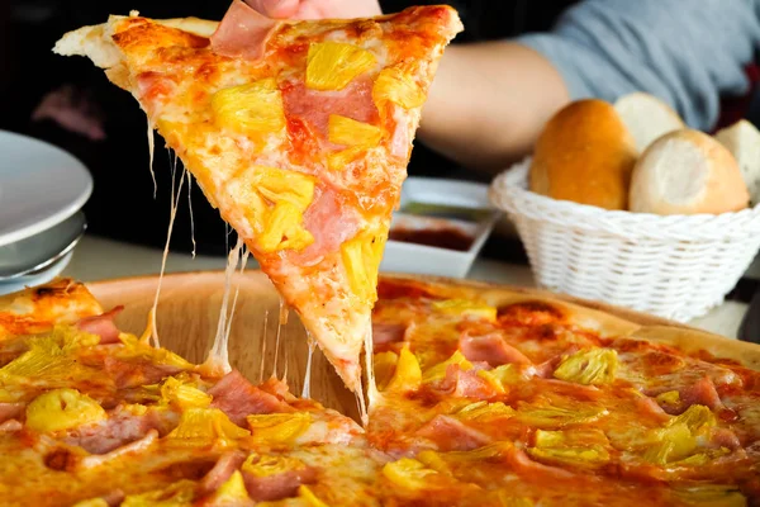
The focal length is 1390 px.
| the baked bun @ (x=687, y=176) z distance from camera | 84.5 centimeters |
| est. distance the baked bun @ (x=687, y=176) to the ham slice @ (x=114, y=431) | 39.5 centimeters |
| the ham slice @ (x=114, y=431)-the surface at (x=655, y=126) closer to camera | the ham slice @ (x=114, y=431) |
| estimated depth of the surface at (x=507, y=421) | 66.6 centimeters |
